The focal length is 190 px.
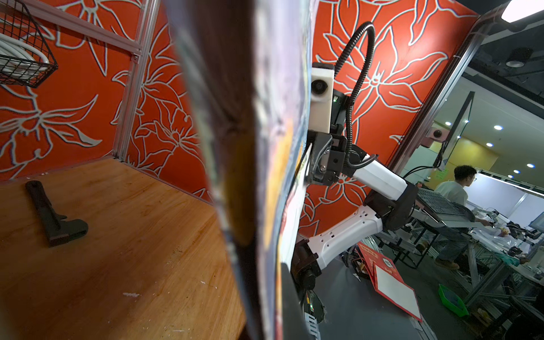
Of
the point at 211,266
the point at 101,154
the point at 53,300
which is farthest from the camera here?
the point at 101,154

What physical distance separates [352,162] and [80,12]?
2.500 feet

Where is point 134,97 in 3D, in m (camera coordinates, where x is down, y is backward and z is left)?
(-0.245, -0.742, 0.550)

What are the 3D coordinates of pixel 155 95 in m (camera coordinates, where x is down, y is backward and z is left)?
(-0.252, -0.745, 0.471)

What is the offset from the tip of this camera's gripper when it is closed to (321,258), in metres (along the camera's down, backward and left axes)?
(0.171, -0.382, -0.116)

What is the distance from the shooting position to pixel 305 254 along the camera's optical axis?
0.492 metres

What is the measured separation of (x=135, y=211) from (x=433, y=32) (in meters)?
1.053

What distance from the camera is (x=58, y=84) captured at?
51.6 cm

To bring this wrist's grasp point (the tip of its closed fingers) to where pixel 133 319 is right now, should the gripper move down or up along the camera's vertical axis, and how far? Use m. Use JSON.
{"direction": "down", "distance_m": 0.209}

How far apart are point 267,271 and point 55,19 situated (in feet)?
2.413

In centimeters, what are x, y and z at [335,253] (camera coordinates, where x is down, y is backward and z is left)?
(21.4, -48.8, -15.4)

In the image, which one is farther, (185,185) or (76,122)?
(185,185)

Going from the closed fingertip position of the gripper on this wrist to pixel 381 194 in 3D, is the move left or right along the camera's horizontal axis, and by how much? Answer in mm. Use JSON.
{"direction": "right", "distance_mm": 267}

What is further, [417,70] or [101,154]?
[101,154]

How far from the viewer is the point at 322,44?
0.643m

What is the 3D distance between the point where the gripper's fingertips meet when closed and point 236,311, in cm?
42.9

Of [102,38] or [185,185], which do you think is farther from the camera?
[185,185]

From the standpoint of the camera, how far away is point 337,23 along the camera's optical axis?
2.051ft

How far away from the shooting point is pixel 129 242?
46.3 centimetres

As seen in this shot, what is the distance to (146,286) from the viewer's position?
0.394 metres

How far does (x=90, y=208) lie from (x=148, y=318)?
1.082 ft

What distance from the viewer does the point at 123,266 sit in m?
0.410

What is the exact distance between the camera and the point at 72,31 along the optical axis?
49.8 centimetres

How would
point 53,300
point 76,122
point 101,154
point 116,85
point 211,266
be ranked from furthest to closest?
point 101,154 → point 116,85 → point 76,122 → point 211,266 → point 53,300

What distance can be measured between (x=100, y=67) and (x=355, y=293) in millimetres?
1078

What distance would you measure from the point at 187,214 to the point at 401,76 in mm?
839

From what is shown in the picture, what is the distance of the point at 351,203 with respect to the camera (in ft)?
2.531
